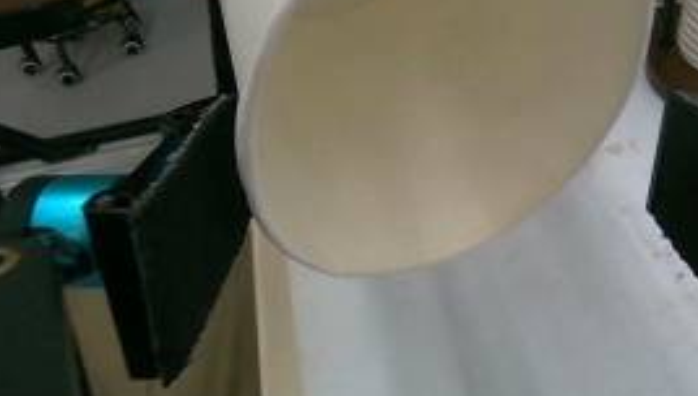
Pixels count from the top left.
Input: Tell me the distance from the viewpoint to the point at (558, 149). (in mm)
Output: 126
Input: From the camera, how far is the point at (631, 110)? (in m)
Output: 0.269
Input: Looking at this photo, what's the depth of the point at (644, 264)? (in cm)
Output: 20.8
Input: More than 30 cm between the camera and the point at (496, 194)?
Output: Nope.
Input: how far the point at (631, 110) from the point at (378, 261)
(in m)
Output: 0.205
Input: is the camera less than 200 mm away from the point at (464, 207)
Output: Yep.
